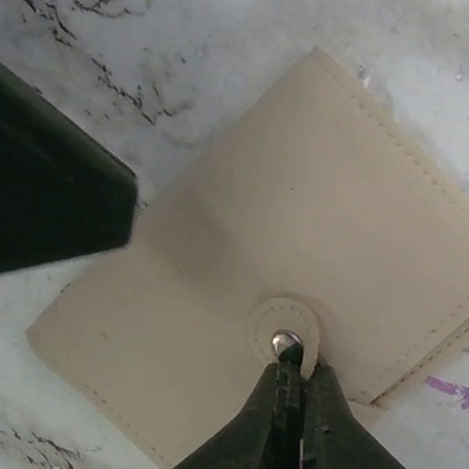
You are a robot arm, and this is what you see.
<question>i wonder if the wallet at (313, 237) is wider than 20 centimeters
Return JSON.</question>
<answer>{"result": false}</answer>
